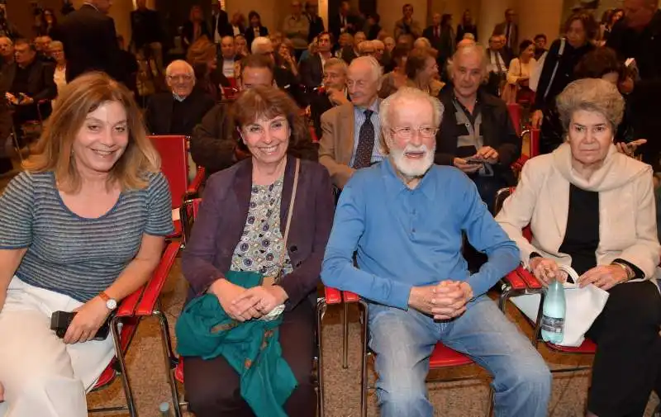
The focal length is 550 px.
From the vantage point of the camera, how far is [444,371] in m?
2.71

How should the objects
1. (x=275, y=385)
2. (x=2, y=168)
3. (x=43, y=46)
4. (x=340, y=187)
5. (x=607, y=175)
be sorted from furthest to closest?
(x=43, y=46), (x=2, y=168), (x=340, y=187), (x=607, y=175), (x=275, y=385)

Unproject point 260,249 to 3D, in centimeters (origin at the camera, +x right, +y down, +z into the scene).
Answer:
(-28, 16, 220)

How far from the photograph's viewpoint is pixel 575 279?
205 cm

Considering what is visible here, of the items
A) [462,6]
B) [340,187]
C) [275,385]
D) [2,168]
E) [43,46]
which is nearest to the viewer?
[275,385]

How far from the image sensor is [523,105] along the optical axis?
8086 mm

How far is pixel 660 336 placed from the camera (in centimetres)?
202

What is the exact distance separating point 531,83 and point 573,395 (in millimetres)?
2975

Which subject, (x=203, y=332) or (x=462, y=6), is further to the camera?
(x=462, y=6)

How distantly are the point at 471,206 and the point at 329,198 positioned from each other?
56 centimetres

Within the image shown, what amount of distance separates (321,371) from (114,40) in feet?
14.1

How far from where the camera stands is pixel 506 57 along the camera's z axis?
9719mm

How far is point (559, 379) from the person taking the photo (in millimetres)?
2639

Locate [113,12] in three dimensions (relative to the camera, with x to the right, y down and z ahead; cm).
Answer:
(-456, -411, 1160)

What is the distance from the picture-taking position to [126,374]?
1.88m

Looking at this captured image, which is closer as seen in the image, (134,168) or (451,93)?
(134,168)

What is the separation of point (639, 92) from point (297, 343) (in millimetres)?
3146

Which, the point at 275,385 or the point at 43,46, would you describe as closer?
the point at 275,385

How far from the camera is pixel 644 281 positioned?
2111 millimetres

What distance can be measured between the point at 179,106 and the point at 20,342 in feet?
8.42

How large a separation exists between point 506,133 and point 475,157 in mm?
354

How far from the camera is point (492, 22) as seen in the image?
14547 millimetres

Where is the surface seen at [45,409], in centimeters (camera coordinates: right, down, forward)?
(-87, 61, 168)
